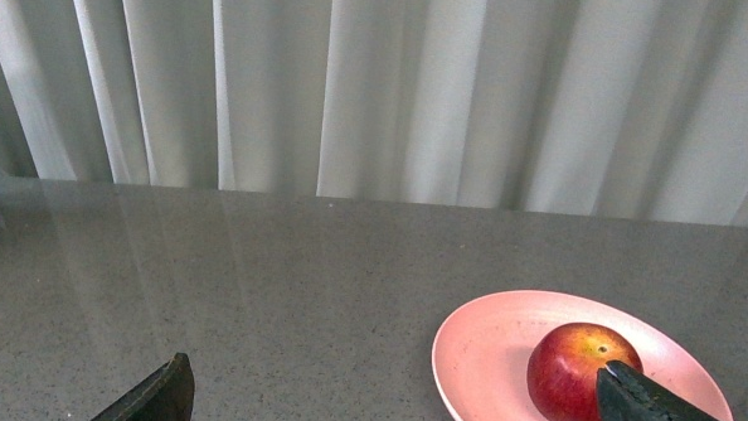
> Where should a highlight box go to cover the apple, left or right?
(a) right
(b) left
(a) right
> Suppose the picture is rotated 360 degrees. Which side of the gripper would the apple then be on, left or right?
(a) left
(b) right
(b) right
